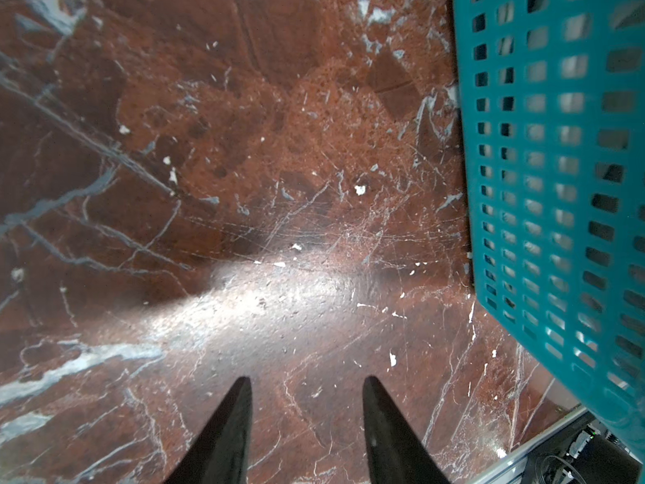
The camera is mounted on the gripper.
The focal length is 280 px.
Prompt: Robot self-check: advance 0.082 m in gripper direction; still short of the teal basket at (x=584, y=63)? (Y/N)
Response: N.

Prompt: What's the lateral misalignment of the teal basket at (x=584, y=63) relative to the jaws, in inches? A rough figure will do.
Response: 4 in right.

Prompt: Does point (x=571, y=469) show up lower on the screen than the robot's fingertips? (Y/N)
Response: Y.

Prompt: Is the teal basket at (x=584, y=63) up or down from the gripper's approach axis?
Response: Up.

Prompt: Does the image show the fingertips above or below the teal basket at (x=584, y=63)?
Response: Below.

